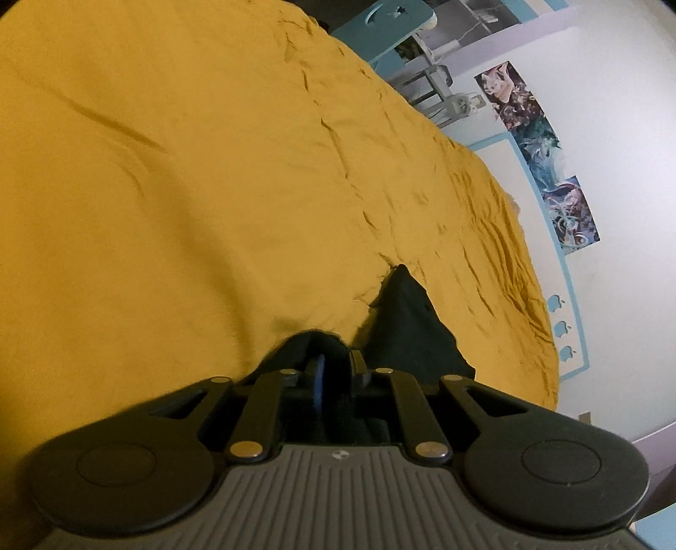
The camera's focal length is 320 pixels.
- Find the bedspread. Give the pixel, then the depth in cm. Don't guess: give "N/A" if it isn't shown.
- <169, 191>, 11.8cm
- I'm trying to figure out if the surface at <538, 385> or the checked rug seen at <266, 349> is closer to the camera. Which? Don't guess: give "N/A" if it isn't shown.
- N/A
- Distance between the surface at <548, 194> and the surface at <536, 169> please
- 17.1cm
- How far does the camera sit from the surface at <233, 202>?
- 16.0cm
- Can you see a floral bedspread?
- no
